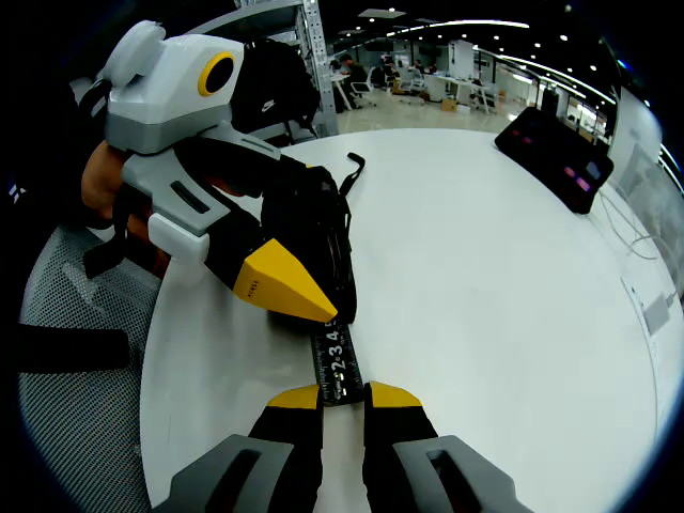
**I'd like the distance from the camera to the point at [415, 102]. Tell me briefly.**
296.2cm, roughly.

**Is the point at [408, 187] nearer to the camera than the blade at [337, 362], or the other way round? Answer in a sentence.**
The blade at [337, 362] is closest.

**At what distance from the camera does the point at [312, 366] appear? Tell me briefly.**
Maybe 14.2cm.

**Tell me if the point at [295, 120] is farther away than the point at [372, 221].**
yes

